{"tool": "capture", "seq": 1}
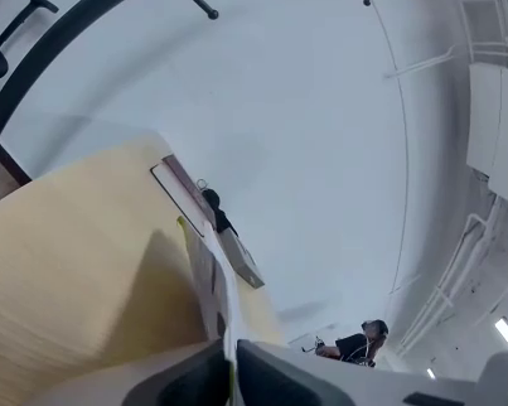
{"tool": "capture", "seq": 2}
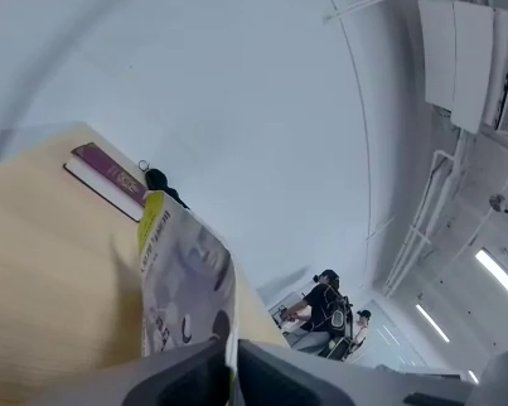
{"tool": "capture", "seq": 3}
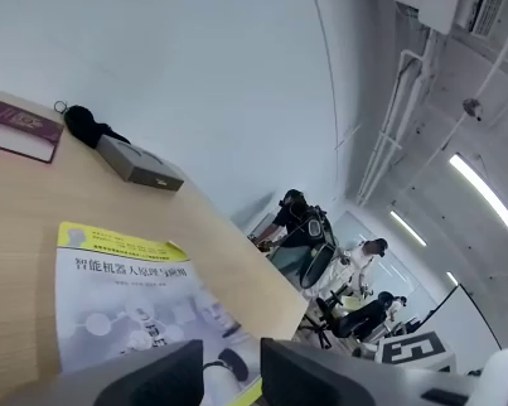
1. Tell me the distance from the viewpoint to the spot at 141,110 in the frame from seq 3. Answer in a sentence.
It's 30.0 in away.
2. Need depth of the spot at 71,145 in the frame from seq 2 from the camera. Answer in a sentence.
I'd say 15.0 in.
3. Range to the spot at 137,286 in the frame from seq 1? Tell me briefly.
Maybe 6.3 in.
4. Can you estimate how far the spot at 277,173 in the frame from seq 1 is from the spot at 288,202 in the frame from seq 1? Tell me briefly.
~7.7 in
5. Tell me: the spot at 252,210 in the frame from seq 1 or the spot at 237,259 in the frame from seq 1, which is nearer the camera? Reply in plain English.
The spot at 237,259 in the frame from seq 1, I think.
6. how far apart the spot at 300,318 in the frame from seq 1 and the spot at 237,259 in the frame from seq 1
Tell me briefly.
Roughly 65.3 in.
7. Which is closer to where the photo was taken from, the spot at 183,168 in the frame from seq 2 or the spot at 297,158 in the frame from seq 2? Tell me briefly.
The spot at 183,168 in the frame from seq 2.
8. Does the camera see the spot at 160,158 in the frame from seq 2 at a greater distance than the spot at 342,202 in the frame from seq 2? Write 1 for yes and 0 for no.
0
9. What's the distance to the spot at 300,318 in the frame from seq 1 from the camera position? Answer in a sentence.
The spot at 300,318 in the frame from seq 1 sits about 70.3 in away.
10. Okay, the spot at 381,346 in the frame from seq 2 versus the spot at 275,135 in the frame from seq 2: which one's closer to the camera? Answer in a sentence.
Pretty sure it's the spot at 275,135 in the frame from seq 2.
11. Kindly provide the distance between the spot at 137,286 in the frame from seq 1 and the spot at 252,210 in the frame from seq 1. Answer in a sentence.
I'd say 36.8 in.
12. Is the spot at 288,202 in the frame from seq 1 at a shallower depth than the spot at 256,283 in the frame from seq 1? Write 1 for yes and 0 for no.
0
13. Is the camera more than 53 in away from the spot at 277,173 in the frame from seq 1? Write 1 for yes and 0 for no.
0
